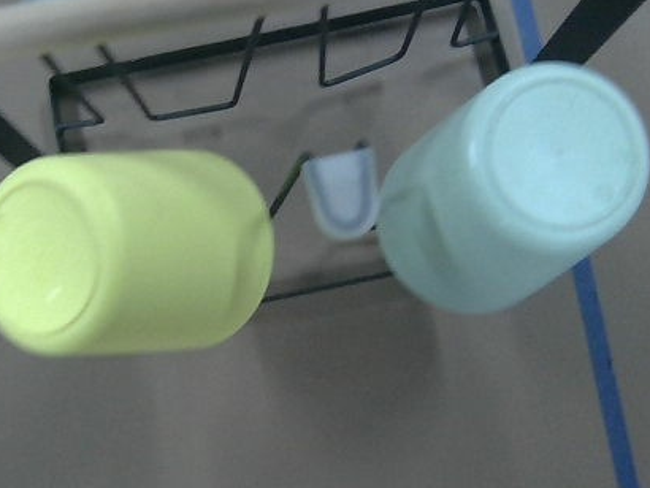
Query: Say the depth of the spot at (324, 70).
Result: 15.2 inches
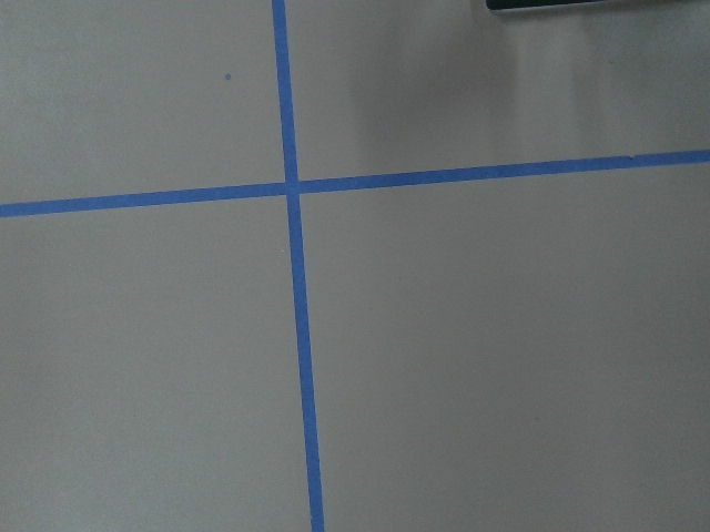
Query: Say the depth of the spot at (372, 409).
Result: 15.9 inches
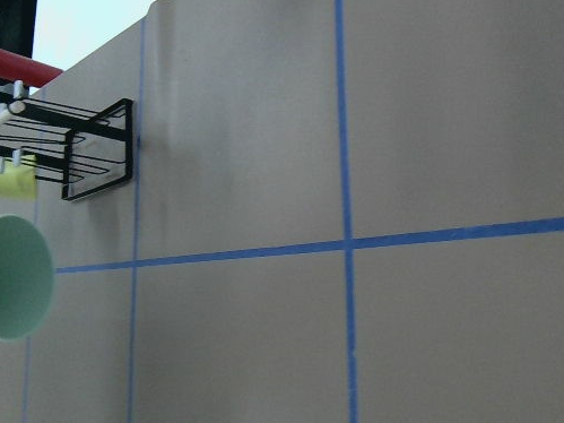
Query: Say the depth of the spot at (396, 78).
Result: 19.7 inches
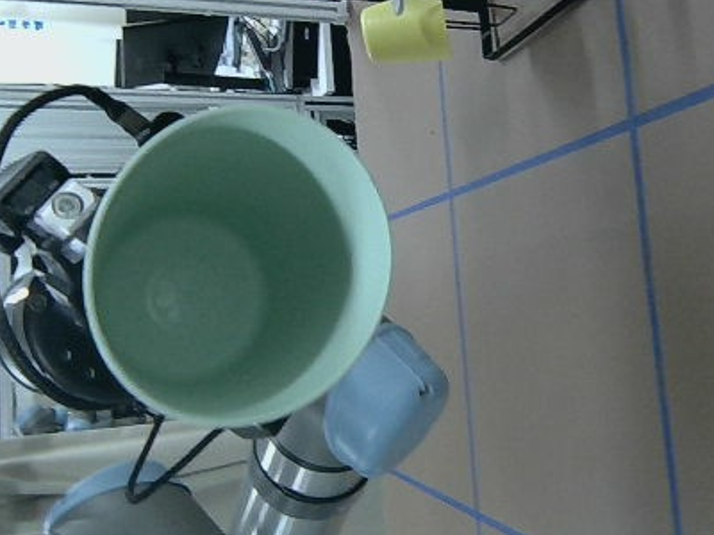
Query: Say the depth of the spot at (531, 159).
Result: 34.8 inches
